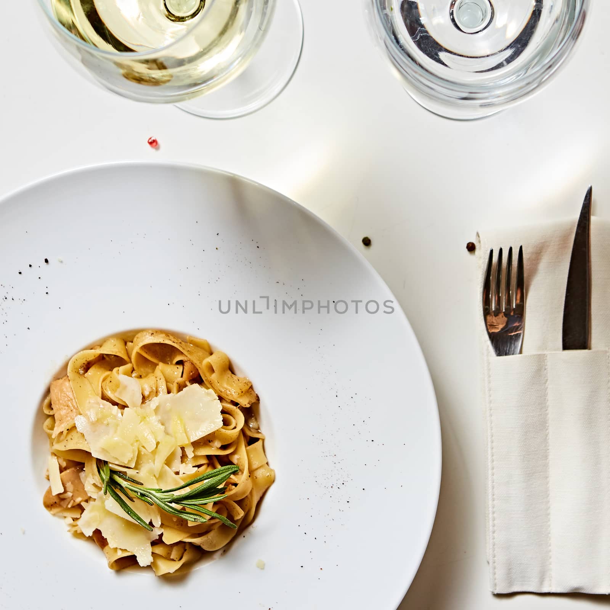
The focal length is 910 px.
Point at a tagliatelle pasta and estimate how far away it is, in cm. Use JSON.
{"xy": [154, 449], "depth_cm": 47.9}
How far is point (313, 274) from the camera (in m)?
0.474
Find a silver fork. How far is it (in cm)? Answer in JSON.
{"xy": [505, 304], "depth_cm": 49.8}
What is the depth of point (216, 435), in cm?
49.0
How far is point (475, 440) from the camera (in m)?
0.501
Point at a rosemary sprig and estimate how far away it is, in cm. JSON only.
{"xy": [169, 495], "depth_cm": 47.0}
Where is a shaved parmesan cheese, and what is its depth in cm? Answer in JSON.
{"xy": [118, 530], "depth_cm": 48.3}
